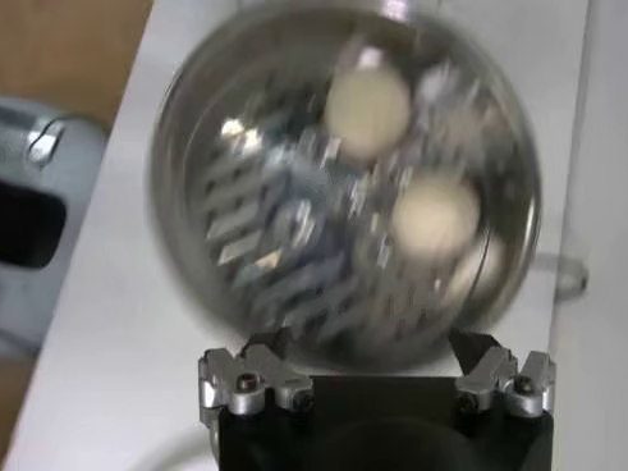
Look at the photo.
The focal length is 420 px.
Q: The spot at column 55, row 100 — depth? Tell me briefly.
A: Approximately 1236 mm.
Q: Between the spot at column 522, row 143 and the spot at column 577, row 398, which is nearer the lens? Tell me briefly.
A: The nearer one is the spot at column 522, row 143.
Q: Range to the spot at column 205, row 46? Tell me briefly.
A: Looks like 302 mm.
Q: Could you tell me how far apart the spot at column 522, row 143 and the spot at column 491, row 225 really are? Tell me briefly.
A: Straight line: 69 mm.
